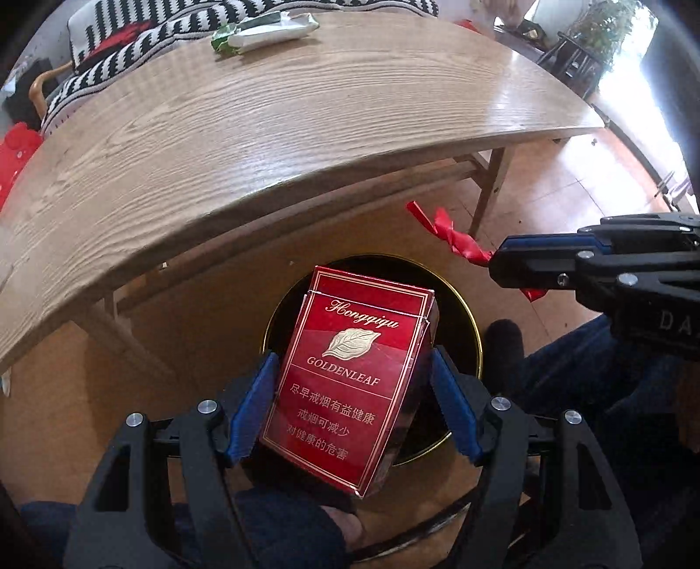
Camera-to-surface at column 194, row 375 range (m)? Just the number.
0.477

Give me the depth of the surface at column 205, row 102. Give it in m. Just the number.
0.158

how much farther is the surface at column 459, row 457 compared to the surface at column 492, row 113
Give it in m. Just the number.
0.266

